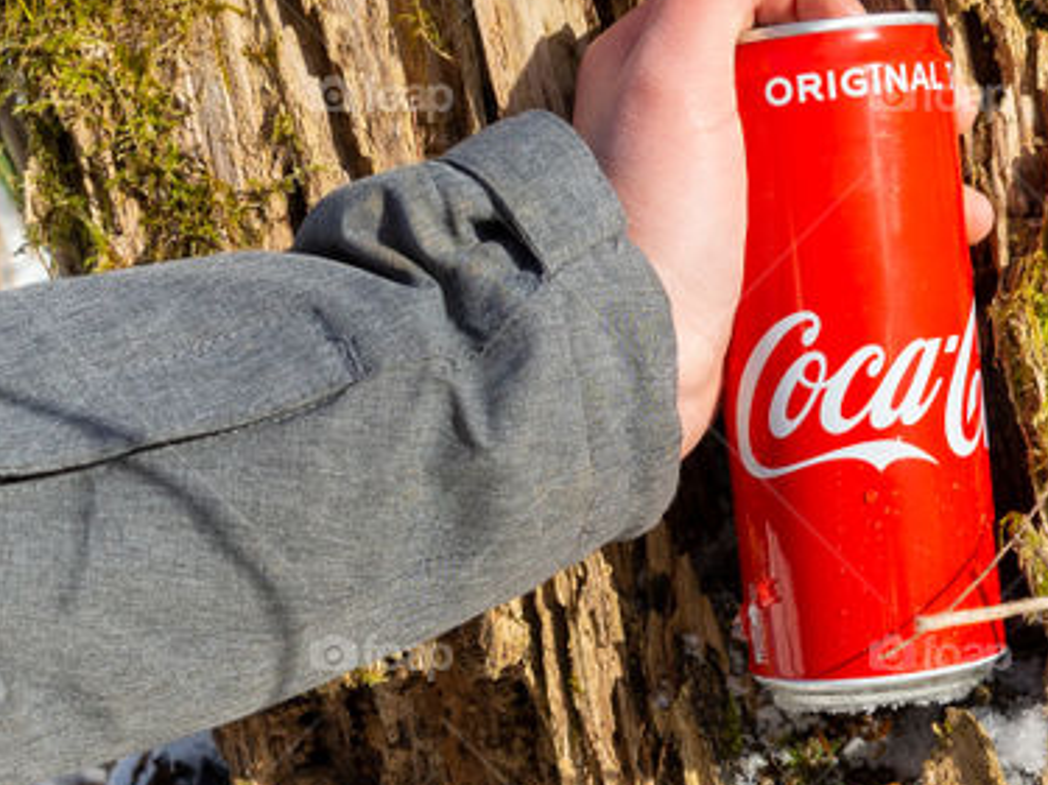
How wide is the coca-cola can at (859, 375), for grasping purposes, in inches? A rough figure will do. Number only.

2

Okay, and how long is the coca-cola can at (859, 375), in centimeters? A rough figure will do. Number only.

14

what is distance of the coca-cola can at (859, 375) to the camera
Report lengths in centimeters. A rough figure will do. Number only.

49

